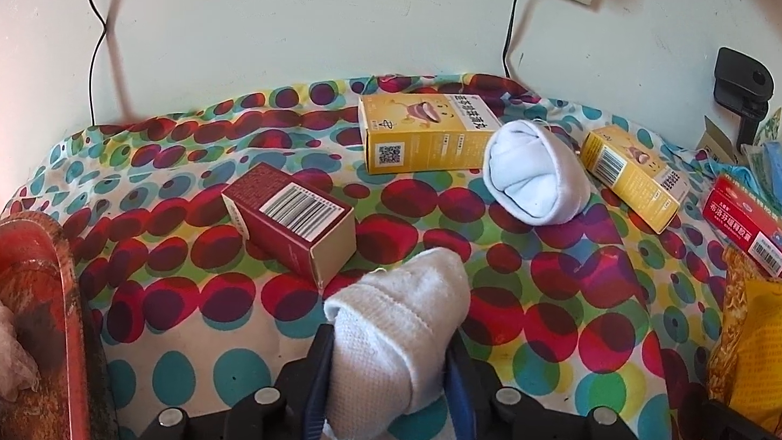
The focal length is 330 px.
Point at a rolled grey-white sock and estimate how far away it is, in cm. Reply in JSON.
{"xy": [403, 304], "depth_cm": 10.7}
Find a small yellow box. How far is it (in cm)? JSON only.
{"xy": [629, 174], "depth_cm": 18.2}
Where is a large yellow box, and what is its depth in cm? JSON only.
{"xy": [425, 131], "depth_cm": 17.8}
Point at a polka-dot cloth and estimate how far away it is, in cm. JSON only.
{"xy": [231, 374], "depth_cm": 11.4}
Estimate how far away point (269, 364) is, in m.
0.12
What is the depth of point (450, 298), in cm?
11.0
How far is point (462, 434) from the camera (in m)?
0.07
